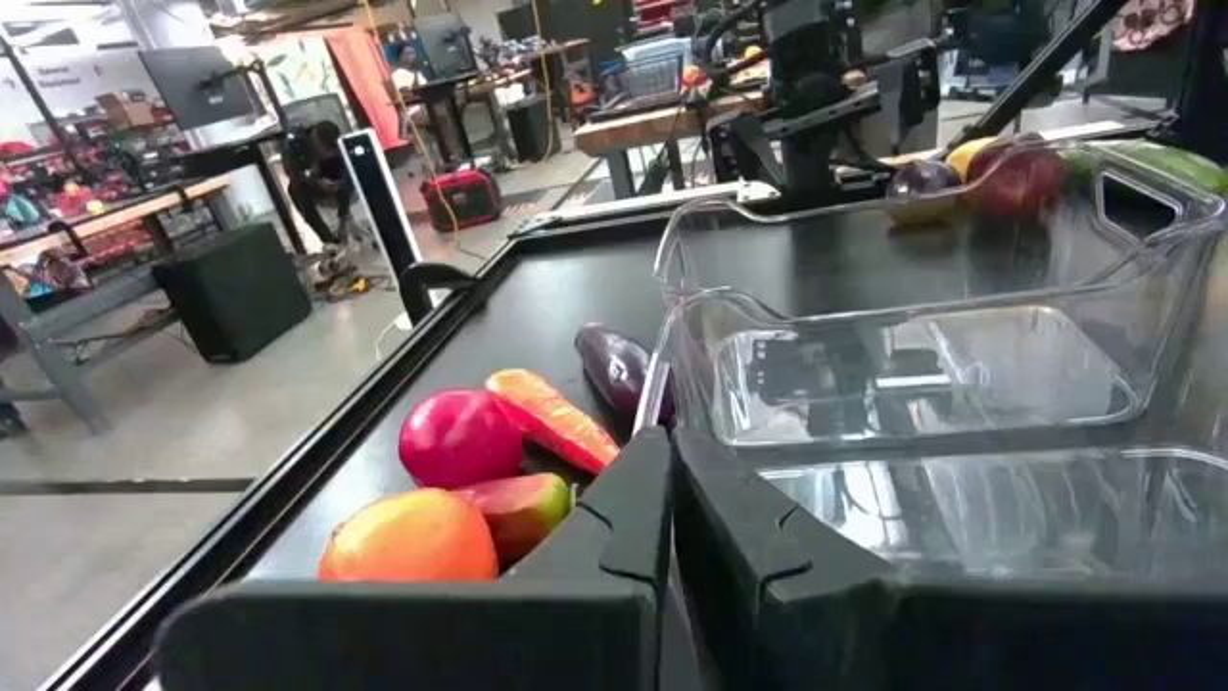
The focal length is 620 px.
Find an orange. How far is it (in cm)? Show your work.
Pixel: (415, 538)
Opposite edges: (332, 535), (490, 535)
Size in pixels = 490 − 332 = 158 px
Physical size ≈ 6.6 cm
Depth = focal length × physical size / size in pixels = 620 × 6.6 / 158 = 25.9 cm
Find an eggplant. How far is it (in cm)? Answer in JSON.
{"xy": [616, 357], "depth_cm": 41.2}
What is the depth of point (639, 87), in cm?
223.5
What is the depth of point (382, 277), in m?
4.067
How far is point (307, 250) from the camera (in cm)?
437.8
